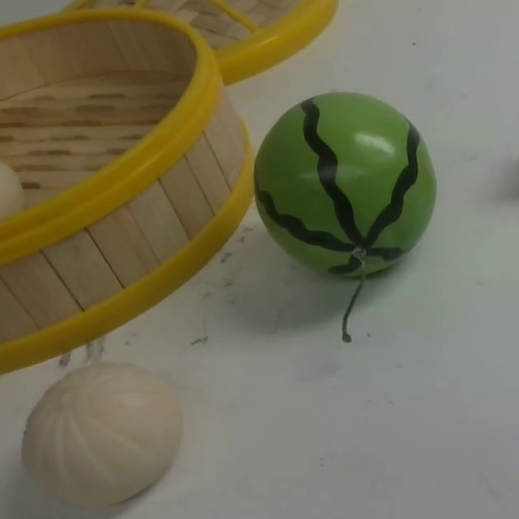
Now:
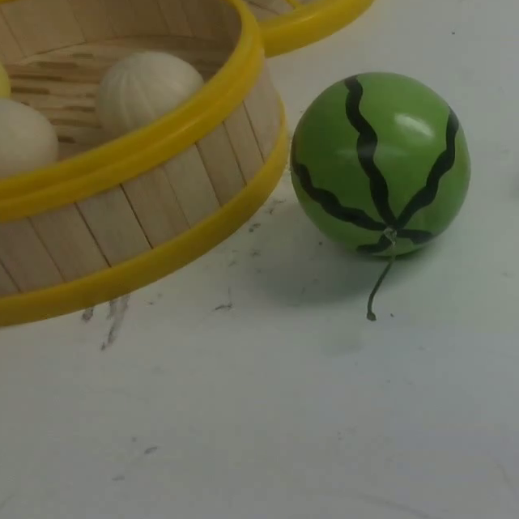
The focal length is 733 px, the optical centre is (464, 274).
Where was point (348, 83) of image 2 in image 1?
[305, 107]
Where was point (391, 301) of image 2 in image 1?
[366, 321]
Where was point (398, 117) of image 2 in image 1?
[357, 136]
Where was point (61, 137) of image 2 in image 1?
[26, 183]
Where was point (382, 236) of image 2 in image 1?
[351, 256]
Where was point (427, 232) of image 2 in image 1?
[398, 249]
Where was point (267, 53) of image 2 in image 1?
[226, 80]
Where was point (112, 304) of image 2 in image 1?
[88, 347]
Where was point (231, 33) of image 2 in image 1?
[188, 64]
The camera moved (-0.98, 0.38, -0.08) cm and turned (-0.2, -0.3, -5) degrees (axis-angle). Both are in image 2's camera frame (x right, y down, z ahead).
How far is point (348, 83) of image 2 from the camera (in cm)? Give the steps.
In image 1: (305, 107)
Lens distortion: small
With the camera's turn undone = (305, 107) rotated by (0.2, 0.3, 5) degrees = (324, 91)
Parallax in x = 324 - 348 = -24 px
Pixels from centre = 324 - 464 = -140 px
Depth = (focal length · move right - pixels from centre · move ahead) / parallax = (733 · (-0.98) - (-140) · (-0.08)) / (-24) = (-718.34 - 11.2) / (-24) = -729.54 / (-24) = 30.4 cm
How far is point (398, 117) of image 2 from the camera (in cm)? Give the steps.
In image 1: (357, 136)
Lens distortion: small
With the camera's turn undone = (357, 136) rotated by (0.2, 0.3, 5) degrees = (373, 125)
Parallax in x = 373 - 398 = -25 px
Pixels from centre = 373 - 464 = -91 px
Depth = (focal length · move right - pixels from centre · move ahead) / parallax = (733 · (-0.98) - (-91) · (-0.08)) / (-25) = (-718.34 - 7.28) / (-25) = -725.62 / (-25) = 29.0 cm
